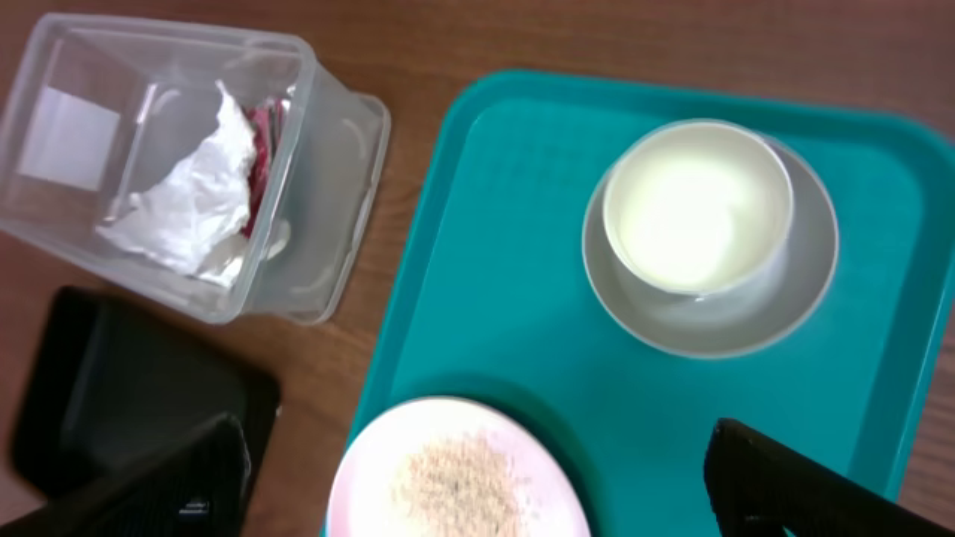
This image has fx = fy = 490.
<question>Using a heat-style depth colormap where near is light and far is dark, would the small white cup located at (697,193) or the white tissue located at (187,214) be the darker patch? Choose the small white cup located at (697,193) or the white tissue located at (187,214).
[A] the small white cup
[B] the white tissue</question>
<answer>B</answer>
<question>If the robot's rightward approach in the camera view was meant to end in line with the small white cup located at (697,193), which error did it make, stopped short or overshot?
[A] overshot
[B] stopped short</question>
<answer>B</answer>
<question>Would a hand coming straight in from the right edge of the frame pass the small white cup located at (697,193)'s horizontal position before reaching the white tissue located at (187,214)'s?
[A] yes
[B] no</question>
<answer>A</answer>
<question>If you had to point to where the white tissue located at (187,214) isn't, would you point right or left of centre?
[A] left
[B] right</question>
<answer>B</answer>
